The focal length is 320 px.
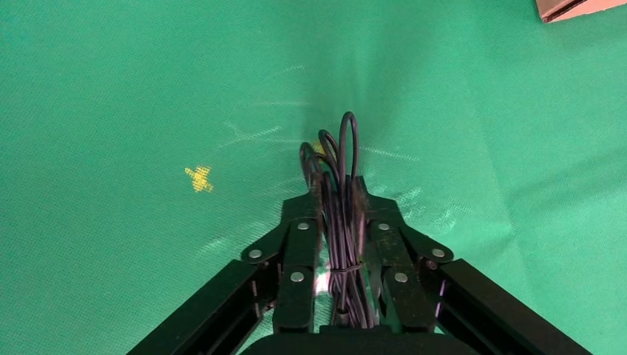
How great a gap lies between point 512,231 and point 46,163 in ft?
0.800

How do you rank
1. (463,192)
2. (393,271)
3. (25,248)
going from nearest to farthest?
1. (393,271)
2. (25,248)
3. (463,192)

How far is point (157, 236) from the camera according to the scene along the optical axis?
0.152m

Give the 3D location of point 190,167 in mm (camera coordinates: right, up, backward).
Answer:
(-61, 7, -157)

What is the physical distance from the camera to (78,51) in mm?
151

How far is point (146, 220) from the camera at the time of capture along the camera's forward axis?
0.498 feet

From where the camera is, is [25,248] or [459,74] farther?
[459,74]

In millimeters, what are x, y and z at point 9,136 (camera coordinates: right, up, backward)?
(-138, 20, -143)

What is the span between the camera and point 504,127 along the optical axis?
0.189m

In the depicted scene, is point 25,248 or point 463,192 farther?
point 463,192

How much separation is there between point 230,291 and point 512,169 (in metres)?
0.177

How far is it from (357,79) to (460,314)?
12.6 centimetres

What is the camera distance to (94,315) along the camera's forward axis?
0.478ft

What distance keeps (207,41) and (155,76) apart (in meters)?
0.031

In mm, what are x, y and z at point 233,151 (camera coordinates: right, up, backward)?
(-41, 15, -161)

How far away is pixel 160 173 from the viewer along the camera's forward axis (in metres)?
0.154

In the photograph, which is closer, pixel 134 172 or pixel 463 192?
pixel 134 172

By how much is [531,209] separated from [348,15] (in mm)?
154

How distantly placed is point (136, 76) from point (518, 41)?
21.5cm

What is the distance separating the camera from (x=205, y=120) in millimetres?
159

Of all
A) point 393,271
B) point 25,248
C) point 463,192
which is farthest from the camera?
point 463,192

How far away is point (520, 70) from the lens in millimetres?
192

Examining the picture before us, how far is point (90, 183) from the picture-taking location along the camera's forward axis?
14.9 centimetres
